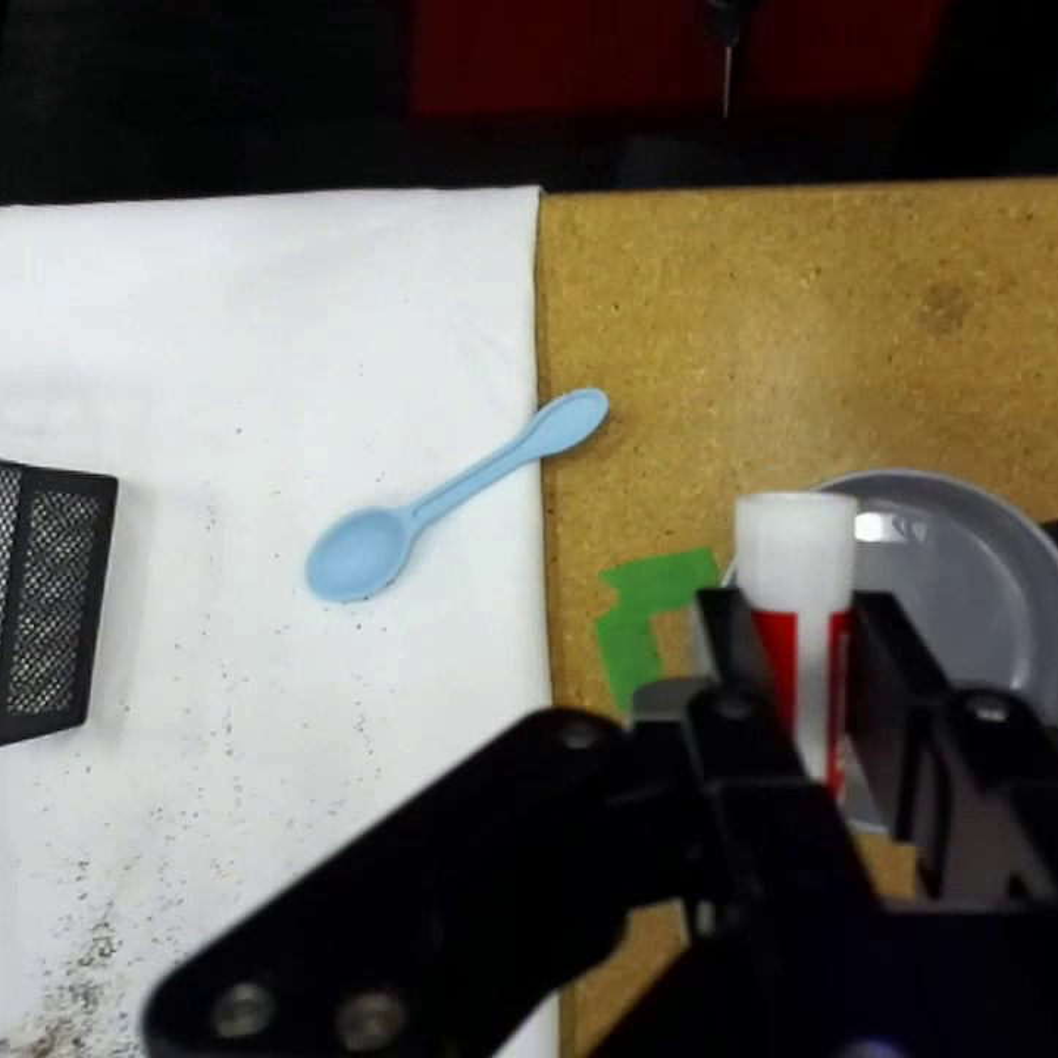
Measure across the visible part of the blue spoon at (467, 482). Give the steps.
Real span ≈ 14.8 cm
Endpoints: (310, 588), (603, 392)
Apparent span = √((603 - 310)² + (588 - 392)²) = 353 px
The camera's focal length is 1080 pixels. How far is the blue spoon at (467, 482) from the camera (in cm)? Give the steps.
Distance = focal length × real span / apparent span = 1080 × 14.8 / 353 = 45.3 cm
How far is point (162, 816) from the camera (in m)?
0.462
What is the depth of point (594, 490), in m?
0.438
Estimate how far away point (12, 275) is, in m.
0.478
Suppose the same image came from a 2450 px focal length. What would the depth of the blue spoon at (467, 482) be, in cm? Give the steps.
Distance = focal length × real span / apparent span = 2450 × 14.8 / 353 = 102.7 cm
